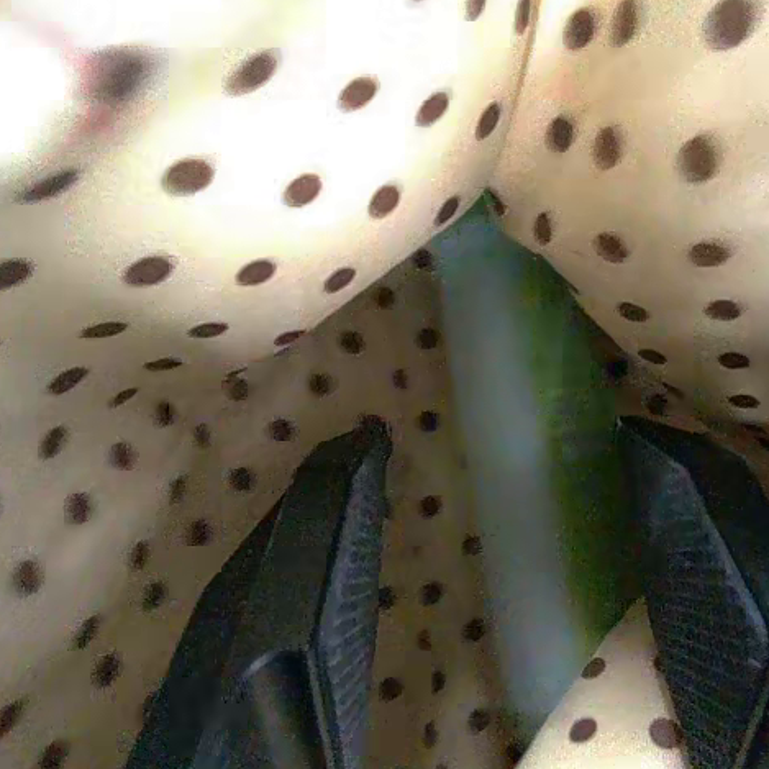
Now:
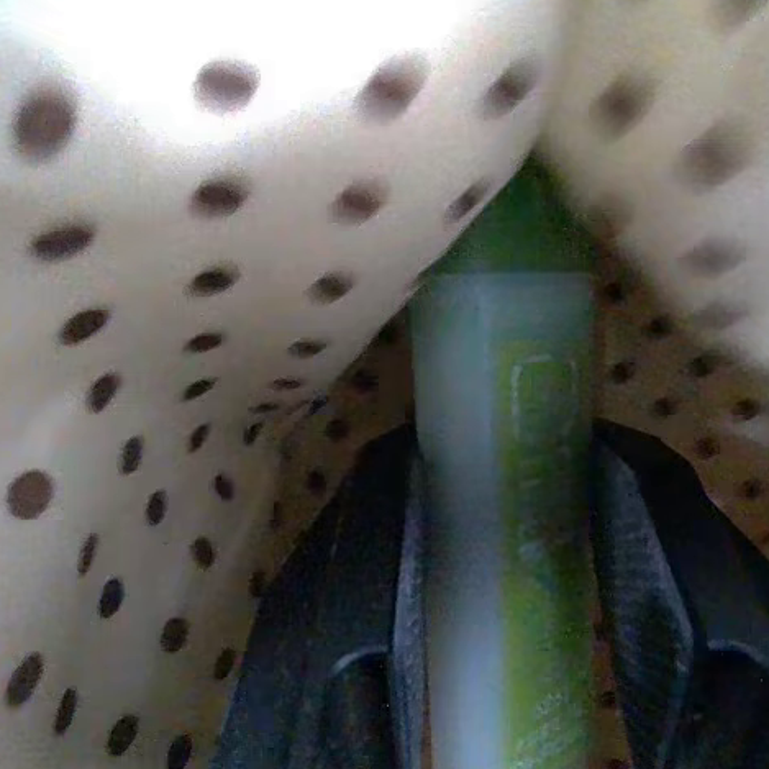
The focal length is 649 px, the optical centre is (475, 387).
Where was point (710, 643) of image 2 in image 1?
on the gripper
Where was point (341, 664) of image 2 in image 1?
on the gripper
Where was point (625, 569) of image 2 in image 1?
on the gripper
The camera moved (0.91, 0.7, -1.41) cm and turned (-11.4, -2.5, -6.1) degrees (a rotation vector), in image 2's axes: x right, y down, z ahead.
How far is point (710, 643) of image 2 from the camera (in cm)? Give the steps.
Match in image 1: it moves with the camera, so can't triangulate
Depth by eye ≈ 5.8 cm
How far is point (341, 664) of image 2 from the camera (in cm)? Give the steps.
Match in image 1: it moves with the camera, so can't triangulate
Depth by eye ≈ 5.9 cm
